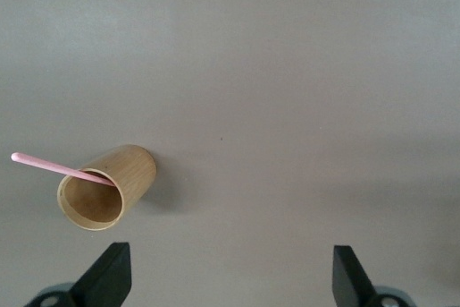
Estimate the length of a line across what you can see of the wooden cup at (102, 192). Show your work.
Physical size ≈ 14.0 cm
Endpoints: (65, 215), (154, 161)
Size in the image = √((154 − 65)² + (215 − 161)²) = 104 px
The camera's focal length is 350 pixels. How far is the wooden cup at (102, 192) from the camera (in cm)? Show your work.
Depth = focal length × physical size ÷ size in the image = 350 × 14.0 ÷ 104 = 47.1 cm
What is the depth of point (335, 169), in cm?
53.1
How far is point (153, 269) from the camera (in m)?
0.57
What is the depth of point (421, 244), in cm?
55.0
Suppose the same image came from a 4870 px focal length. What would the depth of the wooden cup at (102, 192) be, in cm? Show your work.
Depth = focal length × physical size ÷ size in the image = 4870 × 14.0 ÷ 104 = 655.6 cm
